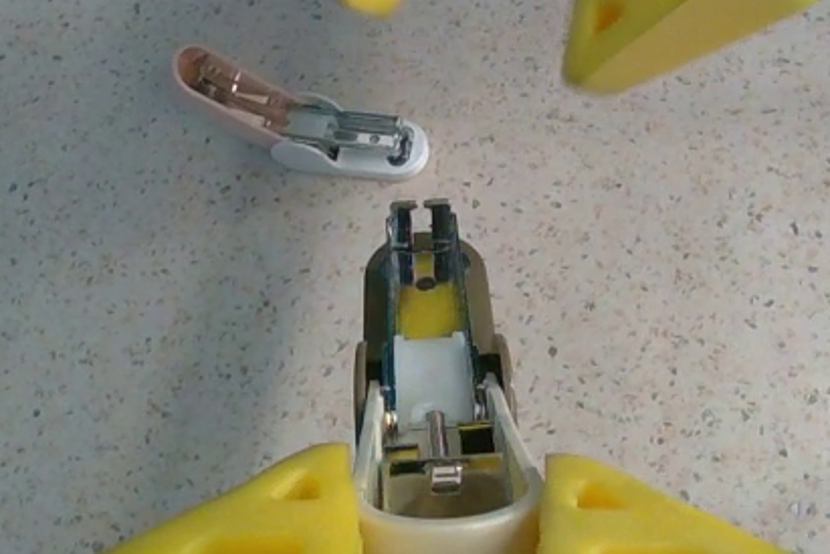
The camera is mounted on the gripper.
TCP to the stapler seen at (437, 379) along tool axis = 4.2 centimeters
